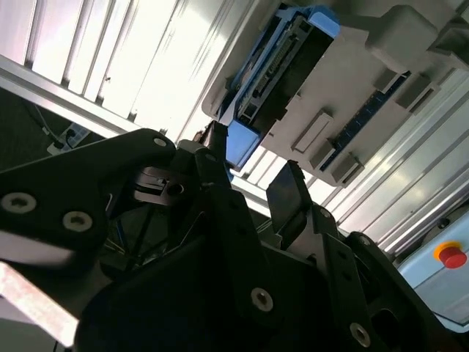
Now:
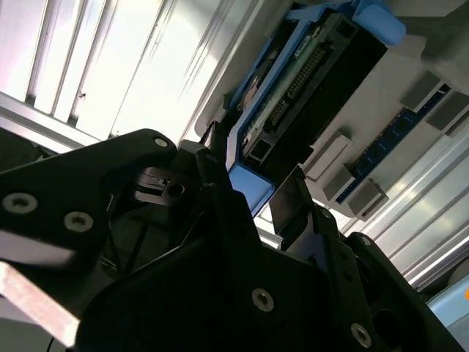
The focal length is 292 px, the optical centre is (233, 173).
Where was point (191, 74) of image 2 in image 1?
[199, 61]
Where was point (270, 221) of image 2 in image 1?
[265, 190]
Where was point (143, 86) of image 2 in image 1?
[159, 71]
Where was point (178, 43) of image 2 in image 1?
[188, 35]
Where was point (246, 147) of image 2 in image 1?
[240, 110]
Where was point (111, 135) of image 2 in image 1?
[130, 113]
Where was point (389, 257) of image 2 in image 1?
[369, 223]
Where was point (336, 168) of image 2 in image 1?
[320, 142]
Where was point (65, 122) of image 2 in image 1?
[93, 102]
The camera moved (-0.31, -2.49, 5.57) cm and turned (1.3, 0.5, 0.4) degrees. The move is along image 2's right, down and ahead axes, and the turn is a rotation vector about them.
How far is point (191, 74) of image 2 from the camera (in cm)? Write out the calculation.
Match in image 1: (199, 61)
Lens distortion: small
Corrected for the turn = (199, 61) rotated by (-1.3, -0.5, -0.4) degrees = (196, 69)
Disparity in x = 196 - 191 = 5 px, too small to triangulate
Depth ≈ 25.9 cm
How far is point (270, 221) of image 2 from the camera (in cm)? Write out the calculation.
Match in image 1: (265, 190)
Lens distortion: small
Corrected for the turn = (265, 190) rotated by (-1.3, -0.5, -0.4) degrees = (263, 196)
Disparity in y = 196 - 221 = -25 px
Pixels from centre = 196 - 173 = 23 px
Depth = (focal length * move down - pixels from centre * move ahead) / disparity = (292 * (-2.49) - 23 * 5.57) / (-25) = (-727.08 - 128.11) / (-25) = -855.19 / (-25) = 34.2 cm
